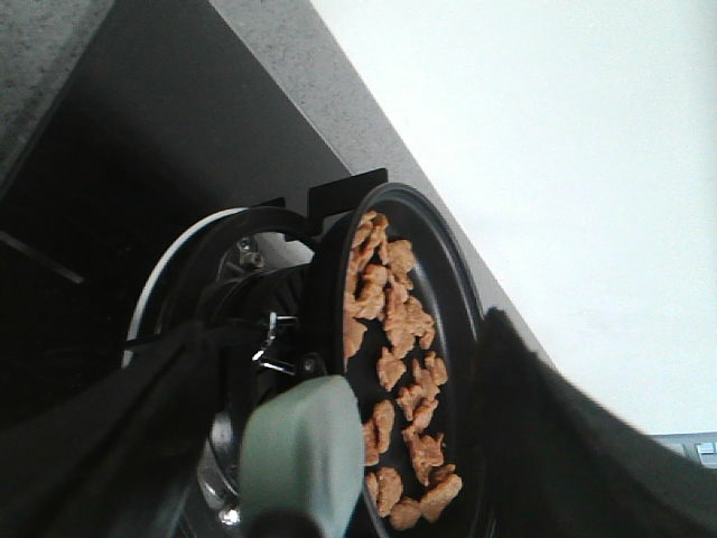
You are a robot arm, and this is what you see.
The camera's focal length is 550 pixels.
Input: What is the distance between the camera and the point at <403, 82> in cm? Return JSON.
Output: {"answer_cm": 44.8}
Input: What is the distance between the camera and the point at <617, 216> in cm? Return JSON.
Output: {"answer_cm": 55.0}
Input: What is the distance between the camera and the point at <427, 124> in cm? Return JSON.
Output: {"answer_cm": 48.3}
Input: What is the distance between the camera and the point at <139, 479> in cm? Return JSON.
Output: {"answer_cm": 8.2}
Input: What is the distance between the camera and the point at <502, 279> in cm? Return JSON.
Output: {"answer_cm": 68.3}
